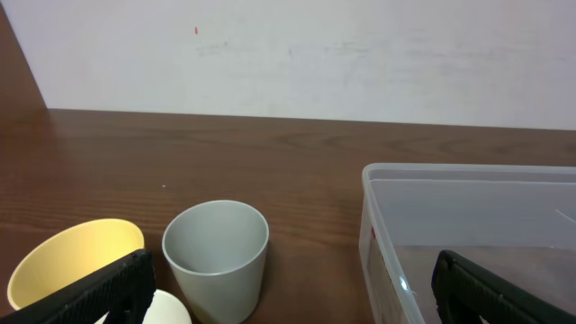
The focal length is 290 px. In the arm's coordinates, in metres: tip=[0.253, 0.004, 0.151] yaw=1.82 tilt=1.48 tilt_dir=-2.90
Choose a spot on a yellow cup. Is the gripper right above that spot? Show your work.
Yellow cup: pixel (86, 247)
Where the gripper would land: below the image
Gap right in the image ≈ -0.157 m
Gap up in the image ≈ 0.097 m
Image right, in the arm's axes = (cos(yaw), sin(yaw)) = (cos(1.82), sin(1.82)) = (-0.247, 0.969)
Image up, in the arm's axes = (-sin(yaw), cos(yaw)) = (-0.969, -0.247)
Move = gap right × image right + gap up × image up = -0.157 × (-0.247, 0.969) + 0.097 × (-0.969, -0.247) = (-0.055, -0.176) m
New position = tip + move = (0.253, 0.004) + (-0.055, -0.176) = (0.198, -0.172) m
Distance to move = √((-0.055)² + (-0.176)²) = 0.184 m
Lined up (within 0.02 m)? 0.184 ≥ 0.02, so no
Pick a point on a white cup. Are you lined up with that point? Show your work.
White cup: pixel (214, 239)
Where the gripper would land: below the image
Gap right in the image ≈ -0.065 m
Gap up in the image ≈ 0.127 m
Image right, in the arm's axes = (cos(yaw), sin(yaw)) = (cos(1.82), sin(1.82)) = (-0.247, 0.969)
Image up, in the arm's axes = (-sin(yaw), cos(yaw)) = (-0.969, -0.247)
Move = gap right × image right + gap up × image up = -0.065 × (-0.247, 0.969) + 0.127 × (-0.969, -0.247) = (-0.107, -0.094) m
New position = tip + move = (0.253, 0.004) + (-0.107, -0.094) = (0.146, -0.090) m
Distance to move = √((-0.107)² + (-0.094)²) = 0.142 m
Lined up (within 0.02 m)? 0.142 ≥ 0.02, so no
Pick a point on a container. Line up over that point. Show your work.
Container: pixel (489, 211)
Where the gripper would land: below the image
Gap right in the image ≈ 0.221 m
Gap up in the image ≈ 0.179 m
Image right, in the arm's axes = (cos(yaw), sin(yaw)) = (cos(1.82), sin(1.82)) = (-0.247, 0.969)
Image up, in the arm's axes = (-sin(yaw), cos(yaw)) = (-0.969, -0.247)
Move = gap right × image right + gap up × image up = 0.221 × (-0.247, 0.969) + 0.179 × (-0.969, -0.247) = (-0.228, 0.170) m
New position = tip + move = (0.253, 0.004) + (-0.228, 0.170) = (0.025, 0.174) m
Distance to move = √((-0.228)² + 0.170²) = 0.284 m
Lined up before moving (within 0.02 m)? 0.284 ≥ 0.02, so no
